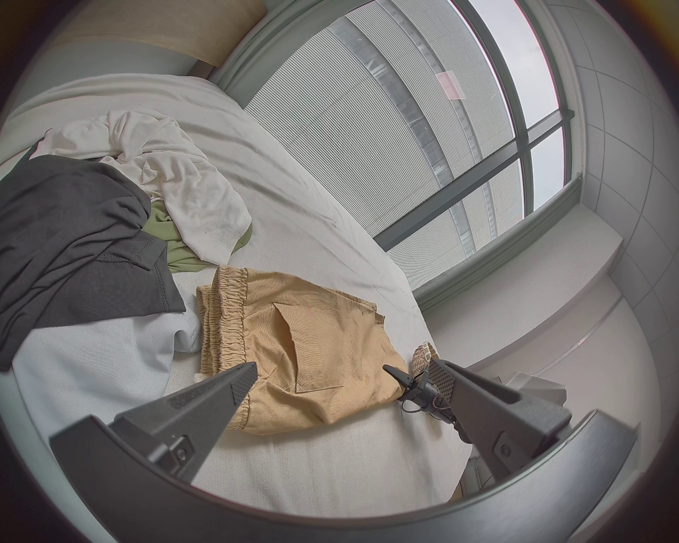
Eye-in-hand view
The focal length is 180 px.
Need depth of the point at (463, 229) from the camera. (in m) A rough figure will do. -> 1.4 metres.
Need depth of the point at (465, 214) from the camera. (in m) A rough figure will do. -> 1.3 metres.
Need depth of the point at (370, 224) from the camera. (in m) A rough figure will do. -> 1.4 metres.
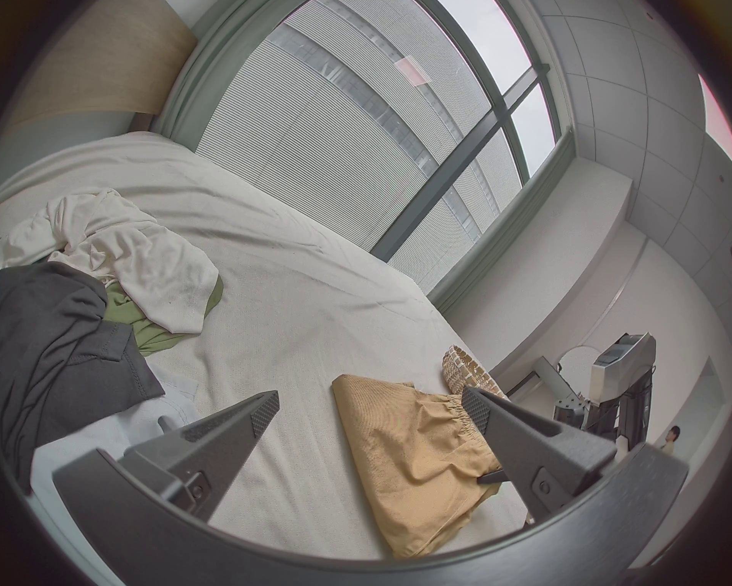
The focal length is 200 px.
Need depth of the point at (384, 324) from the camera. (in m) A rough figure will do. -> 0.6 metres.
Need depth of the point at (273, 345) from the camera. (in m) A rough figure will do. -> 0.3 metres.
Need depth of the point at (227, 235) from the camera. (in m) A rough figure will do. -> 0.4 metres.
